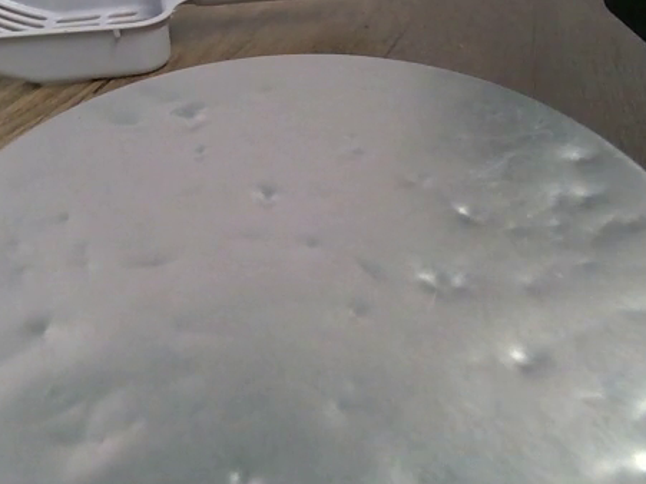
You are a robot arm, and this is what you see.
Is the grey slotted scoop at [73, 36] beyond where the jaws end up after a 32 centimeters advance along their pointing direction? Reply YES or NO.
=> NO
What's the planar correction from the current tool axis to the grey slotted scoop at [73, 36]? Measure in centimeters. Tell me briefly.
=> It's 9.1 centimeters left and 4.5 centimeters up.
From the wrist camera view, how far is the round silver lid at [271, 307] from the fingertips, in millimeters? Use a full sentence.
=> Right now, the round silver lid at [271, 307] is 46 millimeters from the gripper tips.
